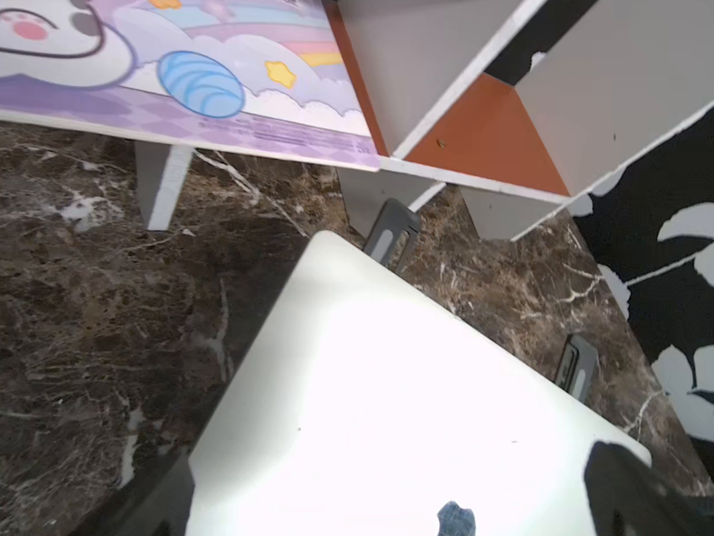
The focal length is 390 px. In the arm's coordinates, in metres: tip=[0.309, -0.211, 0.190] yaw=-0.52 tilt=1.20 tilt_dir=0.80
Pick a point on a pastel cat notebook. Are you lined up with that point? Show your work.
Pastel cat notebook: at (133, 23)
Where the gripper would land if lowered straight down: (251, 512)
Offset right in the image: about -0.108 m
Offset up in the image: about 0.170 m
Image right, in the arm's axes = (cos(yaw), sin(yaw)) = (cos(-0.52), sin(-0.52)) = (0.868, -0.497)
Image up, in the arm's axes = (-sin(yaw), cos(yaw)) = (0.497, 0.868)
Move = offset right * image right + offset up * image up = -0.108 * (0.868, -0.497) + 0.170 * (0.497, 0.868) = (-0.009, 0.201) m
Target = tip + move = (0.309, -0.211) + (-0.009, 0.201) = (0.300, -0.010) m
Distance to move = sqrt((-0.009)^2 + 0.201^2) = 0.201 m
Lined up (within 0.02 m)? 0.201 >= 0.02, so no
